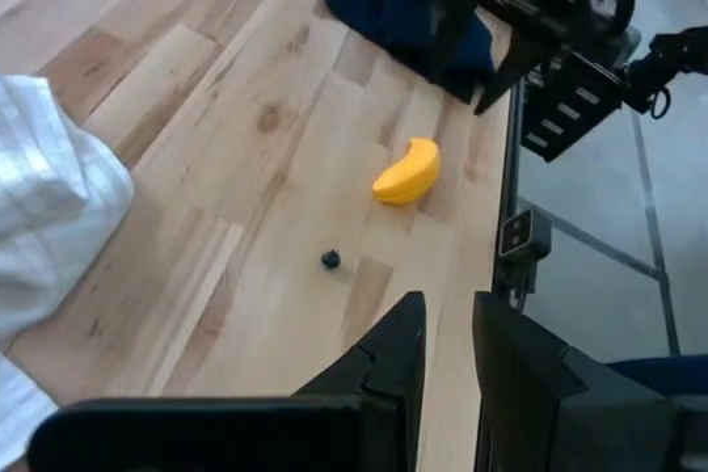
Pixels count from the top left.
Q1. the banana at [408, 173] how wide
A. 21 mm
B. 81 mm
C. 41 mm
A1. C. 41 mm

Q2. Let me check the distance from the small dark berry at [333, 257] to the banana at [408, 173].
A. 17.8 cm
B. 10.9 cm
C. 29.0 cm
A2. B. 10.9 cm

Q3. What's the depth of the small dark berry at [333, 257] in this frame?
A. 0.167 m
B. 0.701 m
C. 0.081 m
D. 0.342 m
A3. D. 0.342 m

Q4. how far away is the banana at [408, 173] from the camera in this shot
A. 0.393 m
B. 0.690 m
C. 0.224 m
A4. A. 0.393 m

